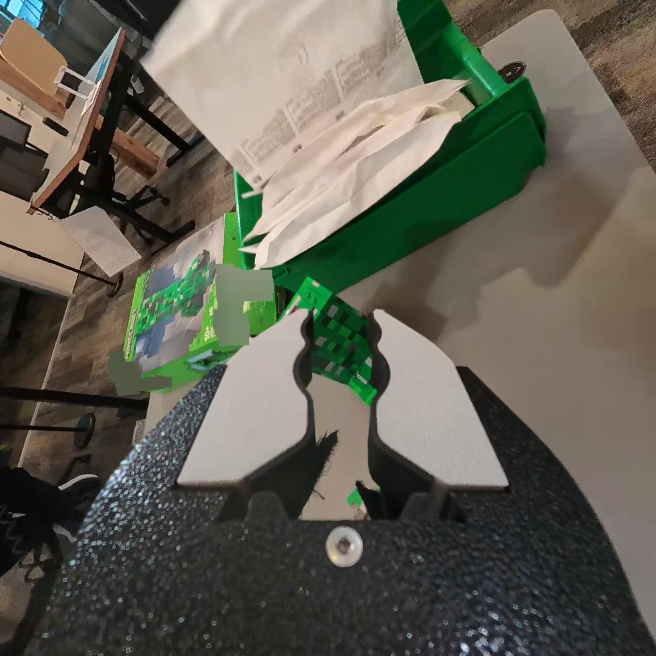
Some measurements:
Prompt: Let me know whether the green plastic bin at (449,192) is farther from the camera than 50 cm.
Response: nope

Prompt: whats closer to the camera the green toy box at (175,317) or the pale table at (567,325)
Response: pale table

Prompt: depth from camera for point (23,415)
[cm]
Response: 299.3

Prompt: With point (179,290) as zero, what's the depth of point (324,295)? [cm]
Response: -27.3

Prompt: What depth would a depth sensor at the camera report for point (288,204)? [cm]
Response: 25.4

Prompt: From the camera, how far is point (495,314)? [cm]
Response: 29.0

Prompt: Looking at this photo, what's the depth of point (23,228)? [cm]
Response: 334.0

